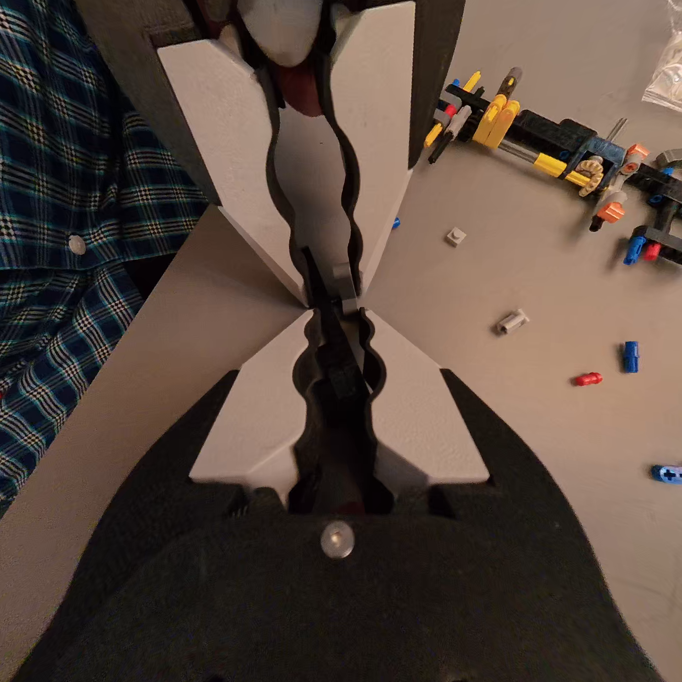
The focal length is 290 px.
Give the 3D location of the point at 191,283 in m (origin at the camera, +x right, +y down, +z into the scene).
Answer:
(-0.083, -0.032, 0.159)

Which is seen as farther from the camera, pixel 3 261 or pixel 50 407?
pixel 50 407

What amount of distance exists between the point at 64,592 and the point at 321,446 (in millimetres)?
127

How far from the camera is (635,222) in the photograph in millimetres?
166

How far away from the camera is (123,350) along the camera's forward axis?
0.492 feet

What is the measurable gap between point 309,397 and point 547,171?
189 mm

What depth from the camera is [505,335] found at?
5.97 inches

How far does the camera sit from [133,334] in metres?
0.152

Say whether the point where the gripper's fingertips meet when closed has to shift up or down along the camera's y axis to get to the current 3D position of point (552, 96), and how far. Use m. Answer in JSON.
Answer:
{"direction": "up", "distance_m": 0.146}

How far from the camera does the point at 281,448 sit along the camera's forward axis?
0.226 feet

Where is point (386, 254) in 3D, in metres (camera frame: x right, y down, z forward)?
(0.026, -0.050, 0.163)

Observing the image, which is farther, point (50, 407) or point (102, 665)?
point (50, 407)

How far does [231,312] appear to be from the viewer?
0.509 ft

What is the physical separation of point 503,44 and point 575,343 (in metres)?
0.213

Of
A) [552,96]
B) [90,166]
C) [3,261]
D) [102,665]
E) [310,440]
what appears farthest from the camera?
[552,96]

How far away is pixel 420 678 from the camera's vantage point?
0.036m

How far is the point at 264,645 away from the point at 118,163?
23.2 centimetres

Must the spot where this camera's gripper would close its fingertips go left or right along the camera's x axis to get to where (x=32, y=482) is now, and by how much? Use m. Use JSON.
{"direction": "left", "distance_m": 0.146}

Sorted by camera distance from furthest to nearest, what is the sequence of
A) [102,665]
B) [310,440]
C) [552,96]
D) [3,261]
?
[552,96] → [3,261] → [310,440] → [102,665]

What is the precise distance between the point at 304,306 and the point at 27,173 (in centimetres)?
12.4

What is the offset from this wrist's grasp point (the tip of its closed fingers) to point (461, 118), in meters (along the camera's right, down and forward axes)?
(0.072, -0.119, 0.019)

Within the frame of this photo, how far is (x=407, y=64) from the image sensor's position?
8.2cm

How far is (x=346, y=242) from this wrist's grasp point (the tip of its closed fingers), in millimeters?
43

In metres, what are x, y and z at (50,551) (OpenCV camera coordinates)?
(-0.130, 0.095, 0.129)

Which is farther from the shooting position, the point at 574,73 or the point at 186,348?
the point at 574,73

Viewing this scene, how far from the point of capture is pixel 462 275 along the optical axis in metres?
0.160

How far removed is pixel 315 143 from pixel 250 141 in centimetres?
11.0
